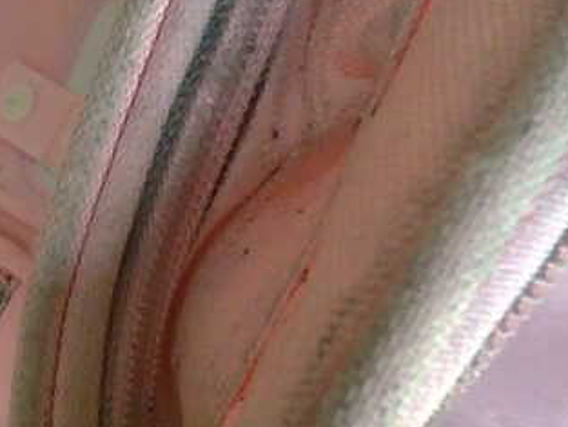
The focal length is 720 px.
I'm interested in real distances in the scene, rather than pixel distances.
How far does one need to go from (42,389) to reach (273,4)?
0.052 meters

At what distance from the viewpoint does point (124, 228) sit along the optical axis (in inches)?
3.15

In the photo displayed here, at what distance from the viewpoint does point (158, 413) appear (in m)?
0.086

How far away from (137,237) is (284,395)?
0.105 ft

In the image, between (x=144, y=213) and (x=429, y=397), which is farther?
(x=144, y=213)

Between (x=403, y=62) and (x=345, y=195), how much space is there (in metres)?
0.014

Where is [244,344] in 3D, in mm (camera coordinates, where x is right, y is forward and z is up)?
(-4, 69, -13)

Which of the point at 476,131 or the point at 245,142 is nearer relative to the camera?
the point at 476,131

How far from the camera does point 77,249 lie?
78 mm

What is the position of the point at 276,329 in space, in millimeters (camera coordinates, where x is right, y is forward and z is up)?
(-1, 62, -10)

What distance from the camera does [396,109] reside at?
0.211 ft

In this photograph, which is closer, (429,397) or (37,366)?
(429,397)

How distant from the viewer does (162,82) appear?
7.9cm

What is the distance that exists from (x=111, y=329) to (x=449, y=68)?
0.154 feet

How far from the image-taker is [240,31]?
0.272ft

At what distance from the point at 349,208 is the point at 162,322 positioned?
0.032 metres

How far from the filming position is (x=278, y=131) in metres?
0.084

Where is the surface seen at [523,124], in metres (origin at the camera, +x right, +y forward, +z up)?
(0.018, 0.057, 0.007)

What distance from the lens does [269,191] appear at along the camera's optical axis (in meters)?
0.083

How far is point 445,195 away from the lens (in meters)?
0.057
